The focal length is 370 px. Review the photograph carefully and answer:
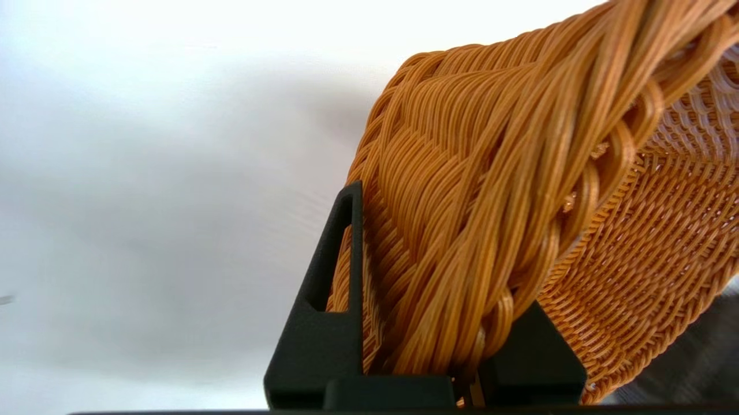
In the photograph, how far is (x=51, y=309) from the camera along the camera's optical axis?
18.1 cm

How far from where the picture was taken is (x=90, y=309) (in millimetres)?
189

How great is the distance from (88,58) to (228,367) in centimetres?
18.5

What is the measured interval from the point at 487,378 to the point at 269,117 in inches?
7.25

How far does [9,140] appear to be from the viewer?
15.8cm

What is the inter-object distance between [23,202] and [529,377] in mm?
213

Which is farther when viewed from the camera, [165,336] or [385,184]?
[165,336]

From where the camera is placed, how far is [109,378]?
0.201 meters

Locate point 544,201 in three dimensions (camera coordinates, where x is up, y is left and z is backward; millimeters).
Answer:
(2, -27, -58)

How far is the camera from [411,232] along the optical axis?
0.088m

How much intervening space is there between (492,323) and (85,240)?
19.9 centimetres

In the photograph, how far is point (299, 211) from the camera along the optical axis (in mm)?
234

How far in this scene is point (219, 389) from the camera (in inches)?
9.29

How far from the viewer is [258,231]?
8.81 inches

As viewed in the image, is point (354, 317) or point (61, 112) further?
point (61, 112)

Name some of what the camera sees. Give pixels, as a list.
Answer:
- orange-tan basket (519, 143)

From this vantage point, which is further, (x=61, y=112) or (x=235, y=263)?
(x=235, y=263)

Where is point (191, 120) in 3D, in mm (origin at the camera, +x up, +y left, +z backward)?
(48, 95, -191)
